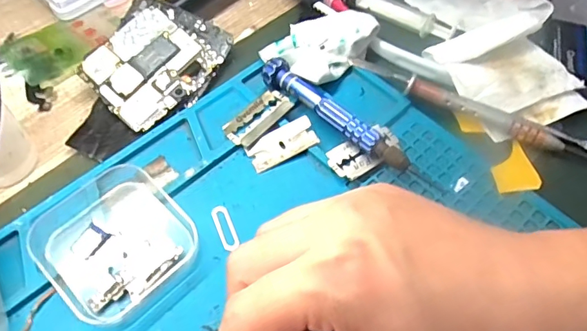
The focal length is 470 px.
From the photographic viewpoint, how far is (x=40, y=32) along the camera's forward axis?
1.029 feet

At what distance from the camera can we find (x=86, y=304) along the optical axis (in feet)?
0.70

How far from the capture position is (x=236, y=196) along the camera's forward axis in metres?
0.25

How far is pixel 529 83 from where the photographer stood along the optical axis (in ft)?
0.92

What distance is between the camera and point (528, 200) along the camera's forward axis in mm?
248

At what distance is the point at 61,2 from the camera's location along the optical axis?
317mm

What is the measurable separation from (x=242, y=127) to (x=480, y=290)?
0.16 m

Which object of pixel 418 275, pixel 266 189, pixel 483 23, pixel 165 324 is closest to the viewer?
pixel 418 275

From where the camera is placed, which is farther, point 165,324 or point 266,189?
point 266,189

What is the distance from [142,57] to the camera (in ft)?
0.92

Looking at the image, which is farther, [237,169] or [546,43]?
[546,43]

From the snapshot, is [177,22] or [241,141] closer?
[241,141]

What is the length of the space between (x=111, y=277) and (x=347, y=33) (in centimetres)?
19.2

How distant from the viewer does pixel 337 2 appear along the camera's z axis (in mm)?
315

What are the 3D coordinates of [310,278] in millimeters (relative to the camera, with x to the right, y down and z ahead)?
(6, 37, 152)

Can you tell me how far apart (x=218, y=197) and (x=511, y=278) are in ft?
0.48

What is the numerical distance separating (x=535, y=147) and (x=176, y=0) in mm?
236

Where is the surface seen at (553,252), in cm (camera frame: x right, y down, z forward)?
(9.4, 3.1, 16.8)

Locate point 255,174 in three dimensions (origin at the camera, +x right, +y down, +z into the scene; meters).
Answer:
(-0.021, 0.005, 0.256)

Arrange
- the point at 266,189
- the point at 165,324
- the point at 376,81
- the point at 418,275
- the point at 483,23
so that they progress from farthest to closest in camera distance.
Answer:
the point at 483,23 → the point at 376,81 → the point at 266,189 → the point at 165,324 → the point at 418,275

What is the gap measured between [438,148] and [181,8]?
0.18 meters

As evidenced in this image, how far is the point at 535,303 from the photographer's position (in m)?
0.15

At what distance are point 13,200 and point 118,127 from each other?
67 millimetres
